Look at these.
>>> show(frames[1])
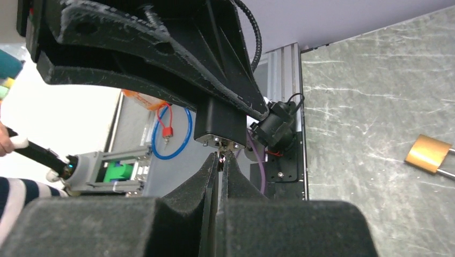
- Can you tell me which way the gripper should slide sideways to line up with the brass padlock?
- right
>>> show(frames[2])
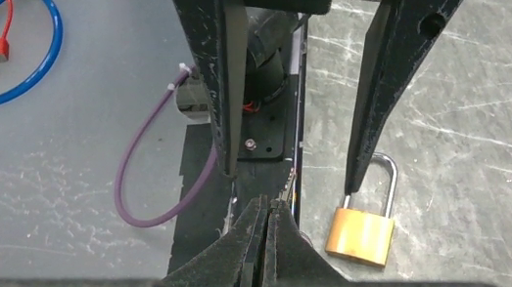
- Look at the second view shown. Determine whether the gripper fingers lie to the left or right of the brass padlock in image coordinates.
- left
